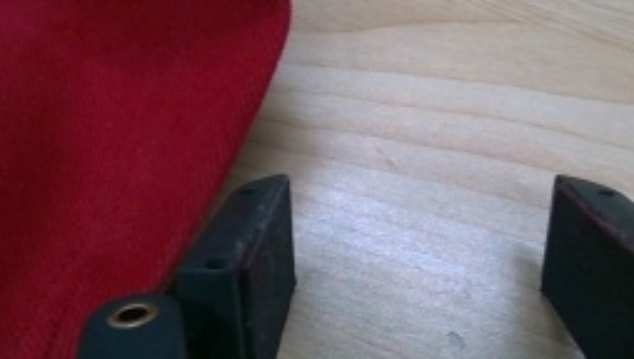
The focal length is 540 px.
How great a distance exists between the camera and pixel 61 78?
12.9 cm

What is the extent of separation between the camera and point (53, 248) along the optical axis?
0.10 meters

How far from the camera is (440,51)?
142 millimetres

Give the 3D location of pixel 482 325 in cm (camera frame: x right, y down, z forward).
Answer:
(3.4, 3.0, 10.6)

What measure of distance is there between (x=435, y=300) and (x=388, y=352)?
1.5 cm

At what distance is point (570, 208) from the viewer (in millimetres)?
85

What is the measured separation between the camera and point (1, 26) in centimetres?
14.8

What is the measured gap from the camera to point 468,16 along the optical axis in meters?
0.15

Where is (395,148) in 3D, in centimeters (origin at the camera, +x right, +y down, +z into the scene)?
(1.9, -0.7, 12.8)

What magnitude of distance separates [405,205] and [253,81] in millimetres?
43

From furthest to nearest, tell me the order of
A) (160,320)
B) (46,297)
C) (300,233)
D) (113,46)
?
(113,46) > (300,233) > (46,297) > (160,320)

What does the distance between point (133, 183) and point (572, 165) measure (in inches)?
3.77

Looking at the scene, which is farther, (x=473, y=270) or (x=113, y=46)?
(x=113, y=46)

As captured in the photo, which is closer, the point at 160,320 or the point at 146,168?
the point at 160,320

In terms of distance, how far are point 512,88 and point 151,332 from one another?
107mm

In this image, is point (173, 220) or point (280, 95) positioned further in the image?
point (280, 95)

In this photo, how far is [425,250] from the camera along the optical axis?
4.53 inches

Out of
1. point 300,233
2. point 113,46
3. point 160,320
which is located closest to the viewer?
point 160,320

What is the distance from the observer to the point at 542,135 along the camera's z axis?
126 mm

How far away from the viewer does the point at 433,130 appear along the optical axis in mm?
130

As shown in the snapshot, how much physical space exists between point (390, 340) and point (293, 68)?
7.4cm

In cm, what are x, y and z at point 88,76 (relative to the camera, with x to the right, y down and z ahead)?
(-5.3, -2.4, 13.4)
